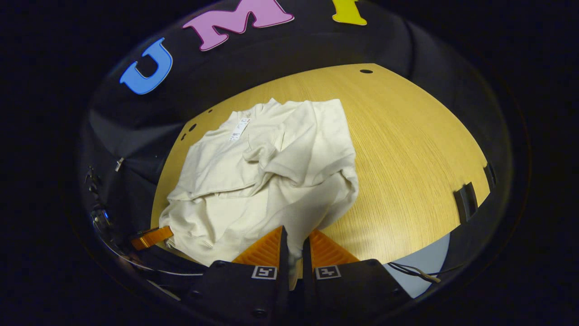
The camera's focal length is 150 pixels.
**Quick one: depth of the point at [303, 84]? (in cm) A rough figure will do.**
46 cm

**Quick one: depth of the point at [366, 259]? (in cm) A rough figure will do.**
15 cm

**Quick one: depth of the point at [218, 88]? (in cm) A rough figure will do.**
52 cm

